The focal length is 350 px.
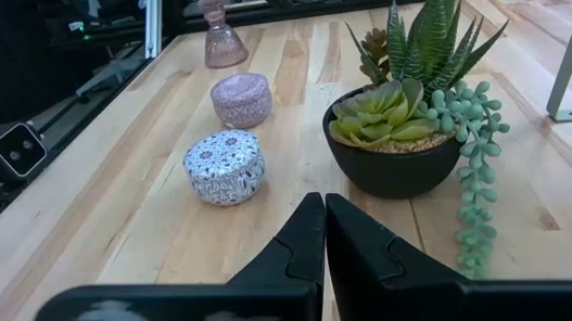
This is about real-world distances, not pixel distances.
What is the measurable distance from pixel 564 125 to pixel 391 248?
31.8 centimetres

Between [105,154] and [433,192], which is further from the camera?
[105,154]

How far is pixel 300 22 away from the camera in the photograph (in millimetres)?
636

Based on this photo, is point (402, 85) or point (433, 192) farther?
point (433, 192)

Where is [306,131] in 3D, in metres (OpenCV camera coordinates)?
(0.021, -0.029, 0.354)

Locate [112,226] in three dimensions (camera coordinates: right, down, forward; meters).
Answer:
(-0.141, 0.053, 0.293)

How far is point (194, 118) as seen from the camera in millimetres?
416

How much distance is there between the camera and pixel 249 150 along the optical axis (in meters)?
0.276

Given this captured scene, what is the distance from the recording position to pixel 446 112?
0.712 ft

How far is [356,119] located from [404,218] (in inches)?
3.09

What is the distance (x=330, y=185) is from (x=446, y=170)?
3.54 inches

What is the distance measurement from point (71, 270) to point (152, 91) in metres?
0.295

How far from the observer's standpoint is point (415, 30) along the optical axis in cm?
24.4

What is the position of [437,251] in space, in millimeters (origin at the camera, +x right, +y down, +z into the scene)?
(96, 57, 220)

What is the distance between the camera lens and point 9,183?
0.355 m

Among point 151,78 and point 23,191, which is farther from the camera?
point 151,78

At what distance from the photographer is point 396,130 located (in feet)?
0.710

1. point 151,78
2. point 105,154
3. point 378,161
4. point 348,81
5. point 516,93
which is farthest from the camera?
point 151,78

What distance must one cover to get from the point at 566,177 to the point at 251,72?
0.378 meters

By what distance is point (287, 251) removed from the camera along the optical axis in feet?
0.229

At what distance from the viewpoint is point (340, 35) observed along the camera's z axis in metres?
0.549

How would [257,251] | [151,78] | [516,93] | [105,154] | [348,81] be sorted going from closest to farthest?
[257,251]
[516,93]
[105,154]
[348,81]
[151,78]

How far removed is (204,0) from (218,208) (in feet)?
1.119
